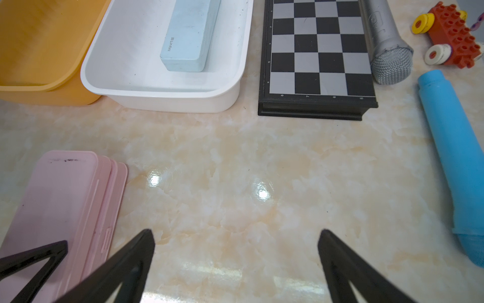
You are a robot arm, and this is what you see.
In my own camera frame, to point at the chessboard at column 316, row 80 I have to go up.
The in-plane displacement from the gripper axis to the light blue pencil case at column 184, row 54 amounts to 8.5 centimetres to the left and 8.9 centimetres up.
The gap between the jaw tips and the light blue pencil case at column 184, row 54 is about 26.2 centimetres.
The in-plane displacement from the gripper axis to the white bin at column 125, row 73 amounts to 21.7 centimetres to the left and 5.9 centimetres up.
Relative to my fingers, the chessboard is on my right.
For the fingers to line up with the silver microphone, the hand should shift 22.1 centimetres to the right.
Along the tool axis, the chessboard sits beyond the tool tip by 20.2 centimetres.
